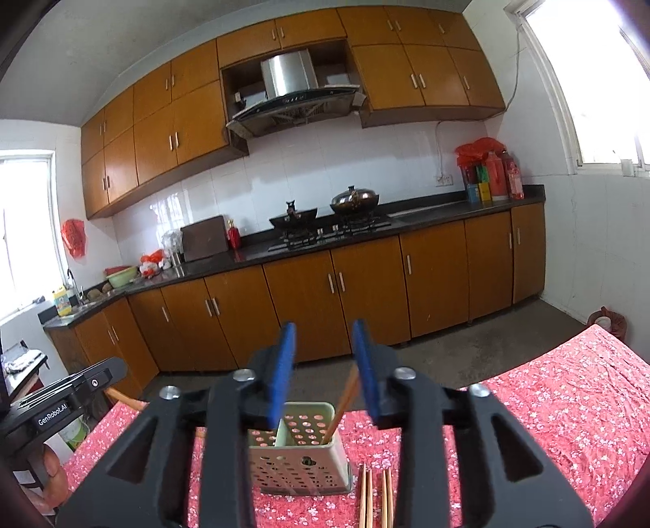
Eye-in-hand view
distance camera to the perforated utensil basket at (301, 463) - 0.7 feet
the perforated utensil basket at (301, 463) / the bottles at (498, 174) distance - 6.2 feet
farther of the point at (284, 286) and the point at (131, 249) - the point at (131, 249)
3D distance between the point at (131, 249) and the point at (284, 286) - 6.0 feet
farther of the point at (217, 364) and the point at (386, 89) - the point at (217, 364)
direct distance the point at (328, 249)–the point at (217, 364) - 3.6 feet
